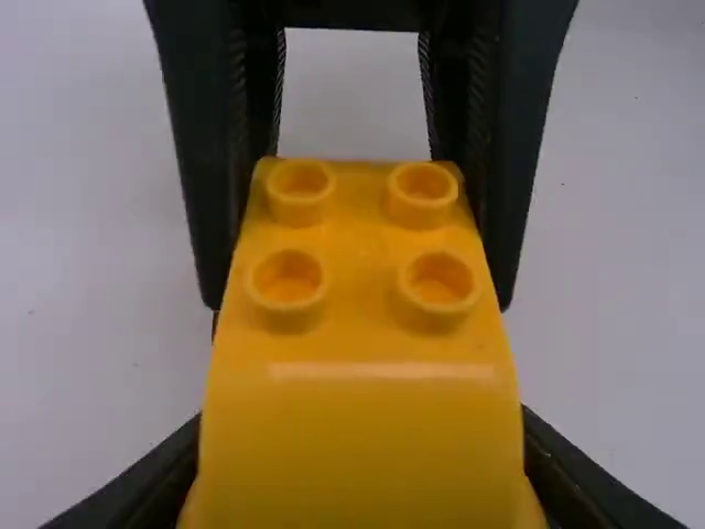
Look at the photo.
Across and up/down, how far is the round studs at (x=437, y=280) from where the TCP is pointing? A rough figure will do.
right by 1 centimetre and up by 5 centimetres

